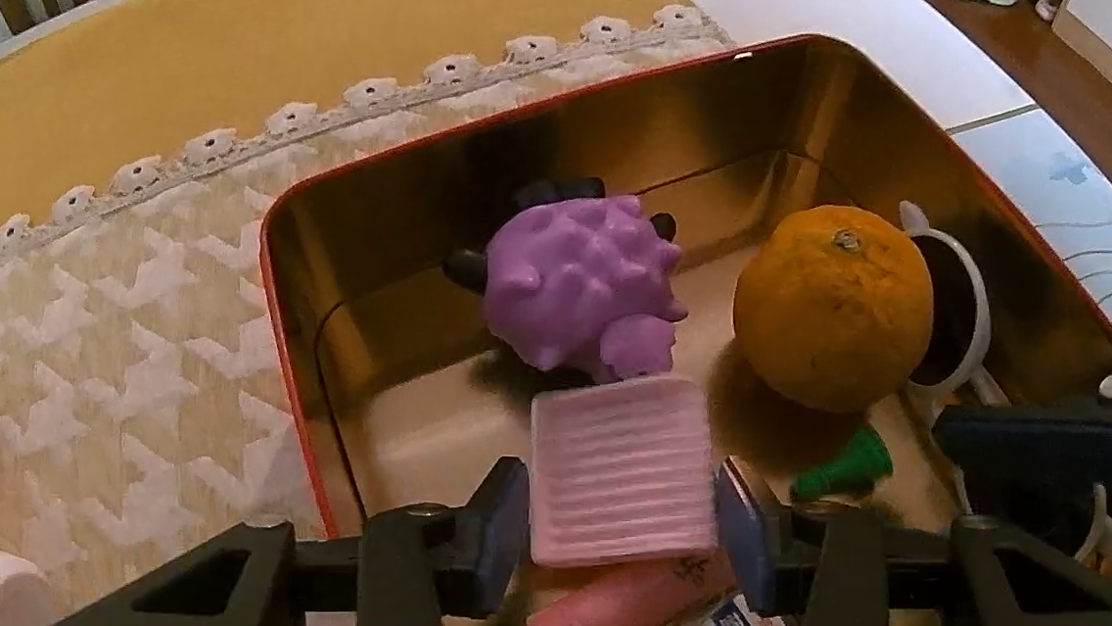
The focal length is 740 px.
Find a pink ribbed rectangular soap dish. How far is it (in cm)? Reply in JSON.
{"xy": [621, 473], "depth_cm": 15.8}
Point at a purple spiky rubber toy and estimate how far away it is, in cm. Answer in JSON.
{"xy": [579, 287], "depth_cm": 17.1}
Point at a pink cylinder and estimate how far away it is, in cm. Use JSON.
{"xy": [607, 617], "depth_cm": 15.2}
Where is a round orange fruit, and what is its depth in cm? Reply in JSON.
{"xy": [832, 308], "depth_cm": 16.4}
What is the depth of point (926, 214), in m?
0.205
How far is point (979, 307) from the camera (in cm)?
17.8
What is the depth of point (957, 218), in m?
0.194
